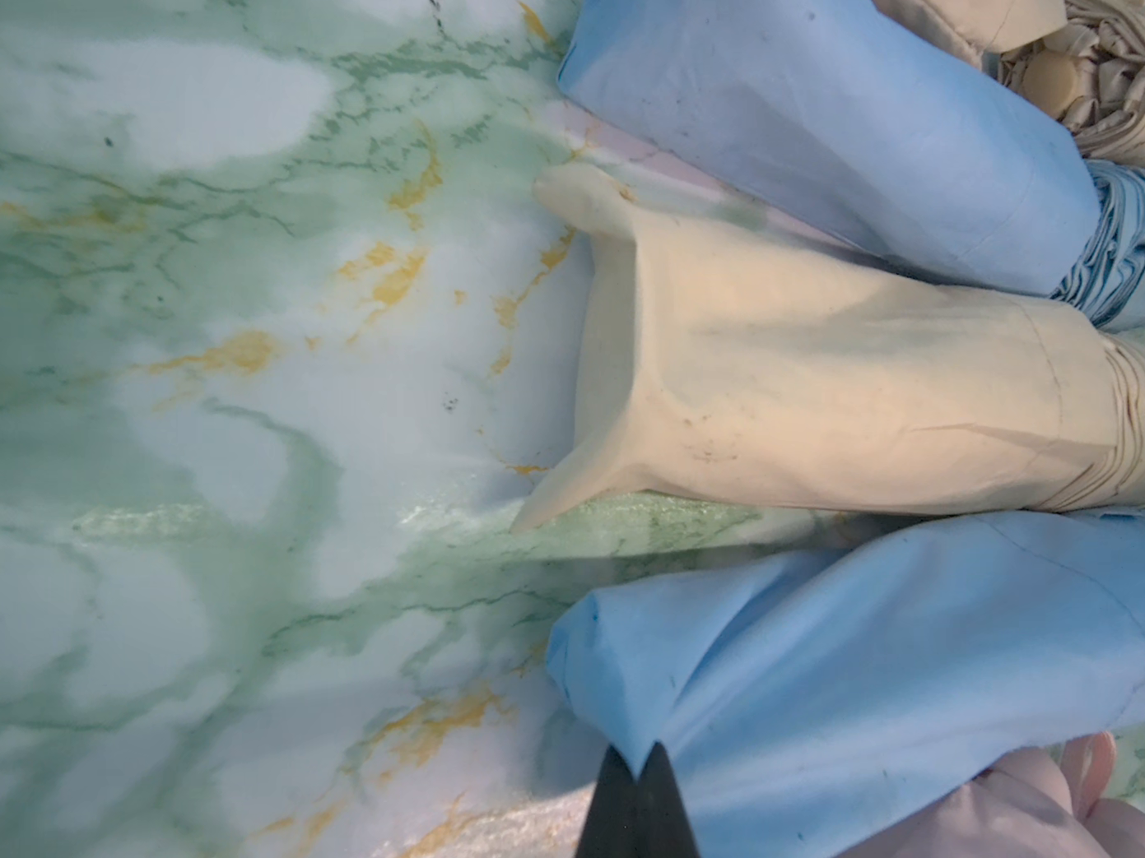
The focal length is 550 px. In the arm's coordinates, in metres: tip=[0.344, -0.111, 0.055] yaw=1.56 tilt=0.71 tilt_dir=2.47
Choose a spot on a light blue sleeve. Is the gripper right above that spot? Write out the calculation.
Light blue sleeve: at (830, 683)
Spot straight below the gripper: (541, 699)
Error right in the image ≈ 0.052 m
Error up in the image ≈ 0.007 m
Image right, in the arm's axes = (cos(yaw), sin(yaw)) = (cos(1.56), sin(1.56)) = (0.011, 1.000)
Image up, in the arm's axes = (-sin(yaw), cos(yaw)) = (-1.000, 0.011)
Move = error right · image right + error up · image up = 0.052 · (0.011, 1.000) + 0.007 · (-1.000, 0.011) = (-0.006, 0.052) m
New position = tip + move = (0.344, -0.111) + (-0.006, 0.052) = (0.338, -0.059) m
Length of the move = √((-0.006)² + 0.052²) = 0.052 m
Lined up (within 0.02 m)? 0.052 ≥ 0.02, so no
